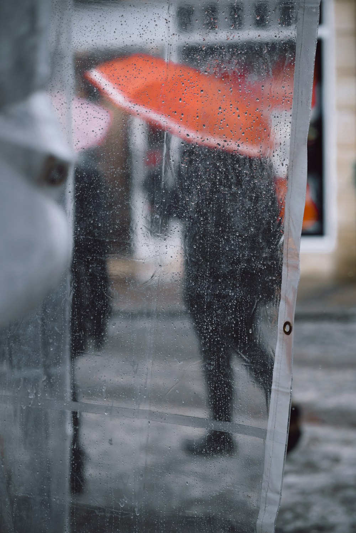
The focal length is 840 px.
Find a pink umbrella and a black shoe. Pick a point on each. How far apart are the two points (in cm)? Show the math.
Pink umbrella: pixel (83, 121), depth ≈ 418.1 cm
Black shoe: pixel (211, 444), depth ≈ 411.8 cm
Difference in the image plane ≈ 172.7 cm
Depth difference = 418.1 − 411.8 = 6.3 cm
Distance = √(difference in the image plane² + depth difference²) = √(172.7² + 6.3²) = 172.8 cm
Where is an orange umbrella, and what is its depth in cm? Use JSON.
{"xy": [188, 102], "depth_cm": 404.5}
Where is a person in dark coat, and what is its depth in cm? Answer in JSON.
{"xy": [88, 284], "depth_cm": 423.8}
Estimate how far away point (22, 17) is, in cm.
407.6
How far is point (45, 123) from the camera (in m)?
4.170
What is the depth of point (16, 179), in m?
4.102
